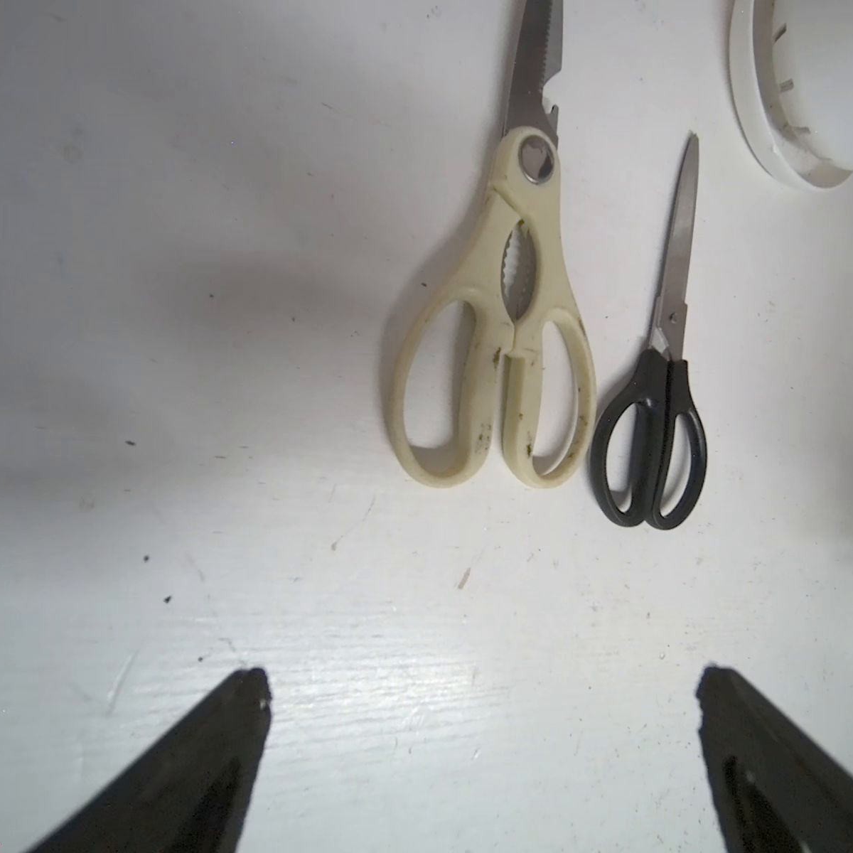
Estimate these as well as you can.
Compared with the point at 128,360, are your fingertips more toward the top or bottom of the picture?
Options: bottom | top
bottom
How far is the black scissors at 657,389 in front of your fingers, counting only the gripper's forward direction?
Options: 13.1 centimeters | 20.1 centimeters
13.1 centimeters
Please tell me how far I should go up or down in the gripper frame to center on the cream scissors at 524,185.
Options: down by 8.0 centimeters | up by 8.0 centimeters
up by 8.0 centimeters
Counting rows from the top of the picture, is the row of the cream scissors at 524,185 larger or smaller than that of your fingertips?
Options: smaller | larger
smaller
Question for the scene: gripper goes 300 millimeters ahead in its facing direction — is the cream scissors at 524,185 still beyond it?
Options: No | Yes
No
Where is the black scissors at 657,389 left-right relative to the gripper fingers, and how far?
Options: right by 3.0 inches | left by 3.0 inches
right by 3.0 inches
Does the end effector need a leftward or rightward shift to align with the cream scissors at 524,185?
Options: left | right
right
